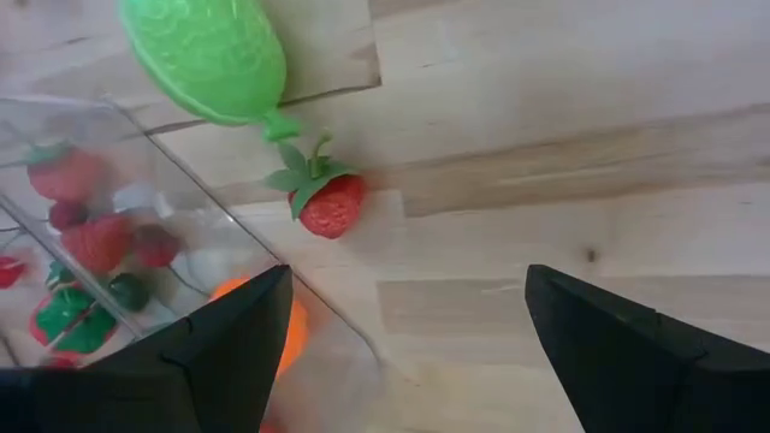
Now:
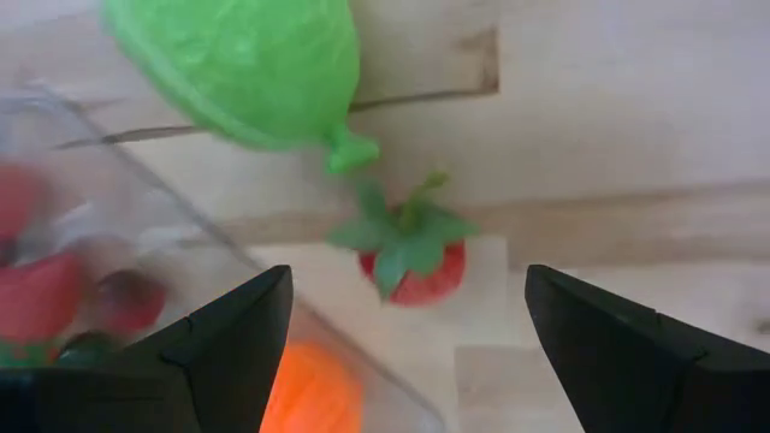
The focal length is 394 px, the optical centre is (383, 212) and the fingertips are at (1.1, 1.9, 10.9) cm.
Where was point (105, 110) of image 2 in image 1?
[143, 112]
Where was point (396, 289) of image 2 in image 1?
[302, 213]
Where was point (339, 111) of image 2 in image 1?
[271, 98]
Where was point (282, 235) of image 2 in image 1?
[254, 196]
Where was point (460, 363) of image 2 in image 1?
[381, 294]
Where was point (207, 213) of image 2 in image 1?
[206, 182]
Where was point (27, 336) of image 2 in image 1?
[89, 271]
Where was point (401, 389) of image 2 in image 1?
[341, 318]
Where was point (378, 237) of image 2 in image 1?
[297, 182]
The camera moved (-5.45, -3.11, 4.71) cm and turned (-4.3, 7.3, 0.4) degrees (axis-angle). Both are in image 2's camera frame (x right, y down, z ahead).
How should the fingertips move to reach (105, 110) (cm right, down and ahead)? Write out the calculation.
Same point in image 1: (143, 112)
Lens distortion: small
Without the rotation = (143, 112) rotated by (4.3, -7.3, -0.4) degrees = (60, 71)
Parallax in x = 60 − 105 = -45 px
Pixels from centre = 60 − 383 = -323 px
Depth = (focal length × move right − pixels from centre × move ahead) ÷ parallax = (394 × (-5.45) − (-323) × 4.71) ÷ (-45) = (-2147.3 − (-1521.33)) ÷ (-45) = -625.97 ÷ (-45) = 13.9 cm
Right of the camera = (x − centre x) × depth ÷ focal length = (105 − 383) × 13.9 ÷ 394 = -9.8 cm
Down from the camera = (y − centre y) × depth ÷ focal length = (110 − 212) × 13.9 ÷ 394 = -3.6 cm
From the fingertips = (right, down, depth) − fingertips = (-9.8, -3.6, 13.9) − (1.1, 1.9, 10.9) = (-10.9, -5.5, 3.0) cm
Between the fingers? no
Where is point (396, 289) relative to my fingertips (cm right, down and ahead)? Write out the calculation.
Same point in image 1: (302, 213)
Lens distortion: small
Without the rotation = (302, 213) rotated by (4.3, -7.3, -0.4) degrees = (248, 184)
Parallax in x = 248 − 396 = -148 px
Pixels from centre = 248 − 383 = -135 px
Depth = (focal length × move right − pixels from centre × move ahead) ÷ parallax = (394 × (-5.45) − (-135) × 4.71) ÷ (-148) = (-2147.3 − (-635.85)) ÷ (-148) = -1511.45 ÷ (-148) = 10.2 cm
Right of the camera = (x − centre x) × depth ÷ focal length = (396 − 383) × 10.2 ÷ 394 = 0.3 cm
Down from the camera = (y − centre y) × depth ÷ focal length = (289 − 212) × 10.2 ÷ 394 = 2.0 cm
From the fingertips = (right, down, depth) − fingertips = (0.3, 2.0, 10.2) − (1.1, 1.9, 10.9) = (-0.8, 0.1, -0.7) cm
Between the fingers? yes
